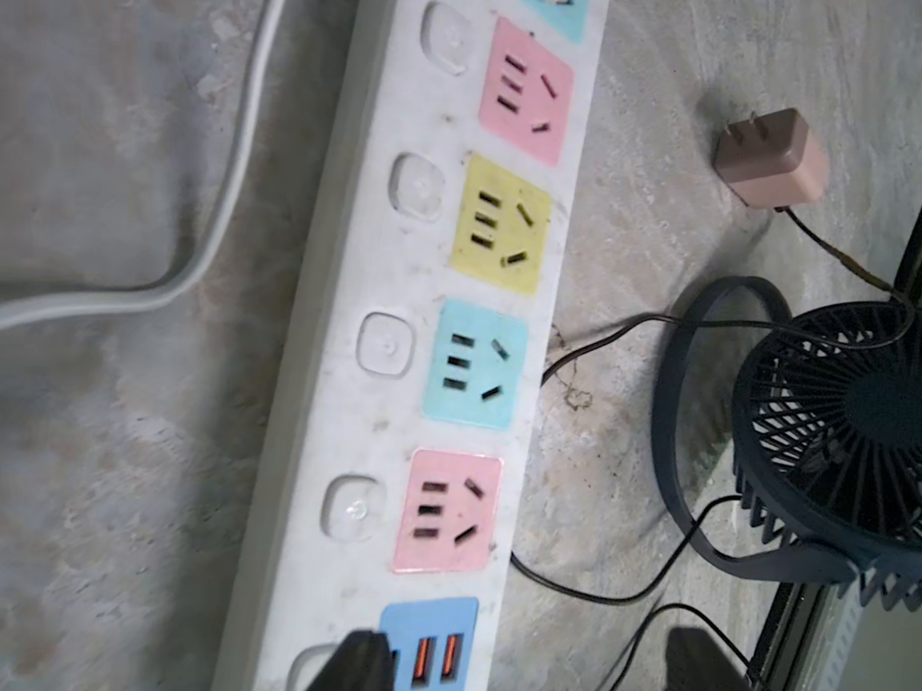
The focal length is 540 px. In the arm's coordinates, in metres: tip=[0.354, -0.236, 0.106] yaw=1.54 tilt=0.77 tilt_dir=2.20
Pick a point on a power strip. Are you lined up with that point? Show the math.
Power strip: pixel (379, 533)
Spot straight below the gripper: (382, 539)
Gap right in the picture ≈ -0.001 m
Gap up in the picture ≈ 0.001 m
Picture right, in the arm's axes = (cos(yaw), sin(yaw)) = (cos(1.54), sin(1.54)) = (0.031, 1.000)
Picture up, in the arm's axes = (-sin(yaw), cos(yaw)) = (-1.000, 0.031)
Move = gap right × picture right + gap up × picture up = -0.001 × (0.031, 1.000) + 0.001 × (-1.000, 0.031) = (-0.001, -0.001) m
Goal = tip + move = (0.354, -0.236) + (-0.001, -0.001) = (0.353, -0.237) m
Length of the move = √((-0.001)² + (-0.001)²) = 0.001 m
Lined up (within 0.02 m)? 0.001 < 0.02, so yes
